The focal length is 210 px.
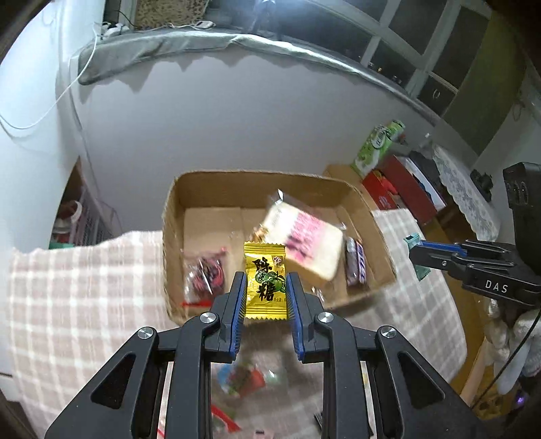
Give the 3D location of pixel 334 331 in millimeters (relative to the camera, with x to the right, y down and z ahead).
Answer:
(26, 41, 69)

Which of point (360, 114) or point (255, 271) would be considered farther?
point (360, 114)

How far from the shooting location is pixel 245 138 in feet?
2.095

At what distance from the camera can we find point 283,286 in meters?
0.120

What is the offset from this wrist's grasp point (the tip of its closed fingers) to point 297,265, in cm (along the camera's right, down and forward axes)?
(3.5, 1.2, 10.0)

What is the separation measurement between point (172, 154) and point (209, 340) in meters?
0.653

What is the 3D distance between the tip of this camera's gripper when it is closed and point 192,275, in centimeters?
9.8

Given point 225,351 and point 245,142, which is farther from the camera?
point 245,142

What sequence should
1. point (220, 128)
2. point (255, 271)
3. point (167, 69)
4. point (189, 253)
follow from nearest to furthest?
point (255, 271), point (189, 253), point (167, 69), point (220, 128)

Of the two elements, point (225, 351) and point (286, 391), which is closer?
point (225, 351)

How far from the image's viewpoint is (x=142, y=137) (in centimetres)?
50.3

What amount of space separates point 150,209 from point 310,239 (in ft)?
2.431

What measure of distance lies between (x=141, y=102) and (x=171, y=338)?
587mm

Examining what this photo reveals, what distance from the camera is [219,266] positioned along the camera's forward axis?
0.210m

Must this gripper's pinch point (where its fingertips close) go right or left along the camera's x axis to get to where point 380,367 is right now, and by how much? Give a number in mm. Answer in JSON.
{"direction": "right", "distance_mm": 42}

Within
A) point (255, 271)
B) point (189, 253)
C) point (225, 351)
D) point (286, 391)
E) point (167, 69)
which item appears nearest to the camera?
point (225, 351)

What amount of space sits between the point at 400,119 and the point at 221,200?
0.932 meters

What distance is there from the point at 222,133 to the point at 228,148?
0.213 feet

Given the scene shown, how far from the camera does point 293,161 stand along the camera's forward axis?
79.8cm

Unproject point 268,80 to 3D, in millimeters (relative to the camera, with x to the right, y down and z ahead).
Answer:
(7, -407, 486)

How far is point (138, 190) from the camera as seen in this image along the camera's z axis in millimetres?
657

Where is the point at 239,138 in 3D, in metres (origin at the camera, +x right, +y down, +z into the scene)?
(-0.087, -0.279, 0.635)

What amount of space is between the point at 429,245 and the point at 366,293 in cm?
8.5

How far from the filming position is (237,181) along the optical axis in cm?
25.9

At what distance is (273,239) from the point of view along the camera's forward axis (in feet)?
0.769

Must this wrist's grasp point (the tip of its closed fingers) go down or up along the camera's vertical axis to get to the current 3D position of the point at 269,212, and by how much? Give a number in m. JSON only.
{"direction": "up", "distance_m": 0.049}

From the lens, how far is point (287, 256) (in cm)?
23.0
